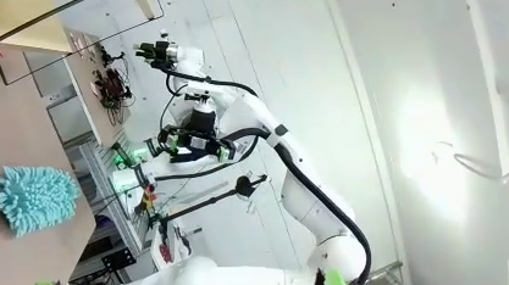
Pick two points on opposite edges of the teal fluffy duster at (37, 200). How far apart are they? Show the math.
Physical size ≈ 10.7 cm
Edge pixels: (27, 167), (46, 226)
Size in pixels = sqrt((46 - 27)^2 + (226 - 167)^2) = 62 px
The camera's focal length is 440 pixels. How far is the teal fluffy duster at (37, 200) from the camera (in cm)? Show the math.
Depth = focal length * physical size / size in pixels = 440 * 10.7 / 62 = 75.9 cm
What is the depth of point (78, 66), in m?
2.02
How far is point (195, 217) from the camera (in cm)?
368.6
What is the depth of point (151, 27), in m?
3.48
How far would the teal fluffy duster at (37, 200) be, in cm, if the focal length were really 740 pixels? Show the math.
Depth = focal length * physical size / size in pixels = 740 * 10.7 / 62 = 127.7 cm
